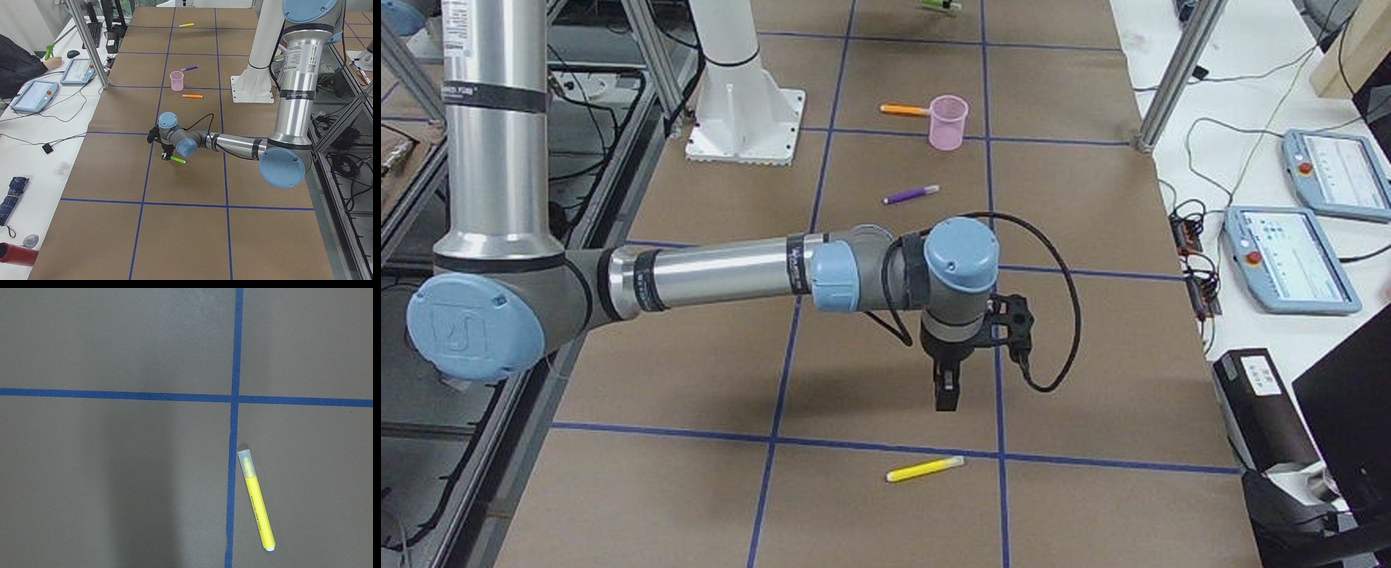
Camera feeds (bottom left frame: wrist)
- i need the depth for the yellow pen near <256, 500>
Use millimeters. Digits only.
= 355
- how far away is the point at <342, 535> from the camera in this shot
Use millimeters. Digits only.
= 359
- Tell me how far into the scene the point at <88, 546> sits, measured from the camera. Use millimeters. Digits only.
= 373
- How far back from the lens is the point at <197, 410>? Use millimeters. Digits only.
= 364
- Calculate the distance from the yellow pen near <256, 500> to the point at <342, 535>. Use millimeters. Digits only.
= 127
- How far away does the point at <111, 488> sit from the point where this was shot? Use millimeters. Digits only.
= 371
